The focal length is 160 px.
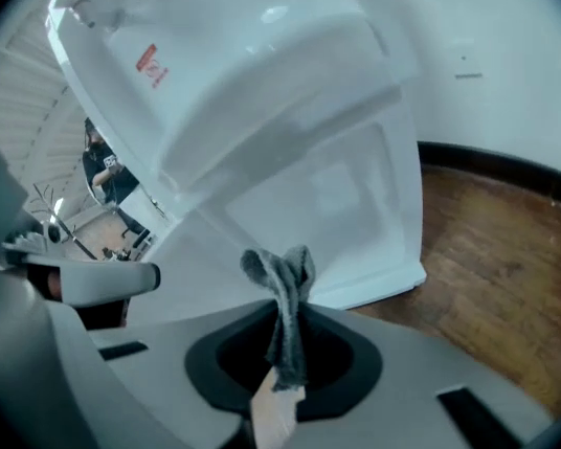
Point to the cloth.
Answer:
[284, 276]

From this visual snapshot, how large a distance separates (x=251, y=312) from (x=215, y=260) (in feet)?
0.643

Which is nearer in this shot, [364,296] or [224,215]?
[224,215]

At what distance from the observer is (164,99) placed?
0.116 m

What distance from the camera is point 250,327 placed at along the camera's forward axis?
0.074 m

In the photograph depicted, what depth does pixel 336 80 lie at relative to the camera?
3.35 inches

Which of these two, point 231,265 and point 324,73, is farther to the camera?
point 231,265

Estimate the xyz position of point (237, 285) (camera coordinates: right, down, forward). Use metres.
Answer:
(-0.085, 0.119, 0.295)

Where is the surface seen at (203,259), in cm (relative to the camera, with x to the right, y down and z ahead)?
(-12.7, 5.8, 24.5)

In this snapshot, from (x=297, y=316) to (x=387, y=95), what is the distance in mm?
219

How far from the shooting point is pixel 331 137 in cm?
15.5

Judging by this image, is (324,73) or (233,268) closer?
(324,73)

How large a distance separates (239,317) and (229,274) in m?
0.219

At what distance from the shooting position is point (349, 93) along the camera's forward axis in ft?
0.298

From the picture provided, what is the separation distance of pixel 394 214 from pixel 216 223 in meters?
0.285

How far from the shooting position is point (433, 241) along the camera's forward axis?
12.48 inches

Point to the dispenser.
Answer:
(269, 87)

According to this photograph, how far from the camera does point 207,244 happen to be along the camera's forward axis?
0.240 m

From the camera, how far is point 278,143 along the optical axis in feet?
0.511
